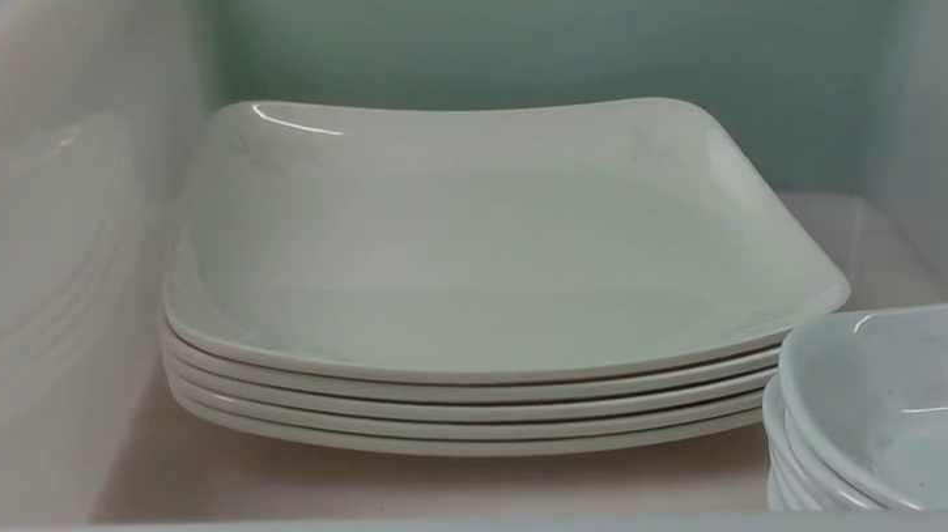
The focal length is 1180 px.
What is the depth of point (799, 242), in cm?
43.1
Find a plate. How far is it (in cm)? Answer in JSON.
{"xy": [562, 242], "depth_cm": 46.6}
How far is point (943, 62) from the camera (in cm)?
51.5
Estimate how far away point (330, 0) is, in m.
0.519
